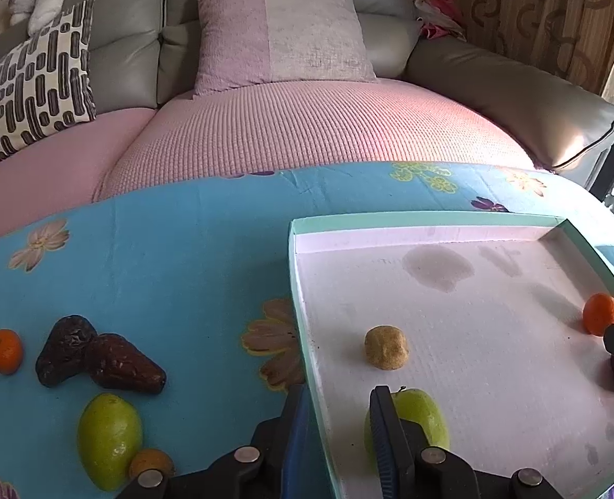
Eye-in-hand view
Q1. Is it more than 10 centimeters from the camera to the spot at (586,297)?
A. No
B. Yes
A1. B

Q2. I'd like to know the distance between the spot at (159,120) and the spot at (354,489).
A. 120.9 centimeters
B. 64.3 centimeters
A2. B

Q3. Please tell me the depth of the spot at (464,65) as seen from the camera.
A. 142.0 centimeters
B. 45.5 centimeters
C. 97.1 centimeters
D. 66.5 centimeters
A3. D

